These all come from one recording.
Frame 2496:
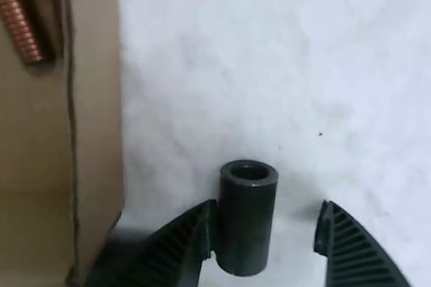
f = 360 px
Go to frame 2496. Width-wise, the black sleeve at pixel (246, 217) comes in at 2 centimeters.
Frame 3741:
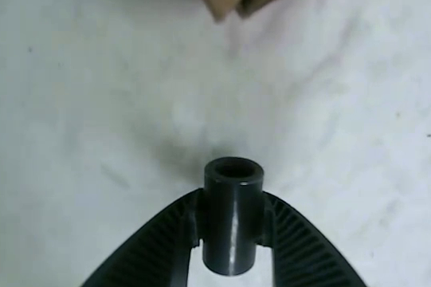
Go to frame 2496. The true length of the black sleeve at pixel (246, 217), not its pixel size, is 4 centimeters.
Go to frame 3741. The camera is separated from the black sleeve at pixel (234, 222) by 12 centimeters.
